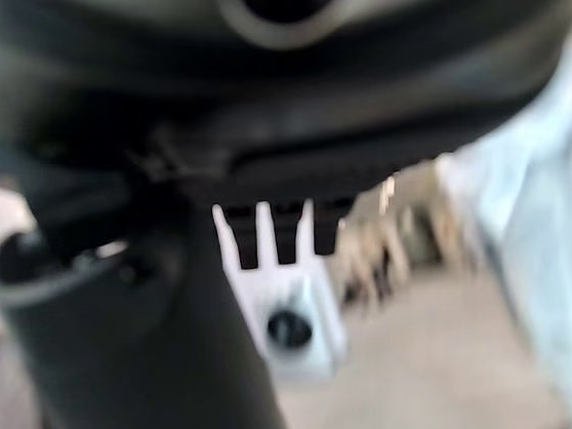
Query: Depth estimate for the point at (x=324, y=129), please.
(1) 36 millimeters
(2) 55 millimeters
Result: (2)
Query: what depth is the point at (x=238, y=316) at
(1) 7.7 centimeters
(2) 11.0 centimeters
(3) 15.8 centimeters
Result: (1)
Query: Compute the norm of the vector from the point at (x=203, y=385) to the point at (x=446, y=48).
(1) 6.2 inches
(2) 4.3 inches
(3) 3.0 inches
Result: (3)
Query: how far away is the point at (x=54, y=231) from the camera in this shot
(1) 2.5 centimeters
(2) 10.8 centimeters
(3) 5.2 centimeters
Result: (3)
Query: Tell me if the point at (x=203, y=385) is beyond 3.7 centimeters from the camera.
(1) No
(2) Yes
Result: (2)
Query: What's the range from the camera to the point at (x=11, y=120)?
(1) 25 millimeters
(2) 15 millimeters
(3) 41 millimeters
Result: (3)
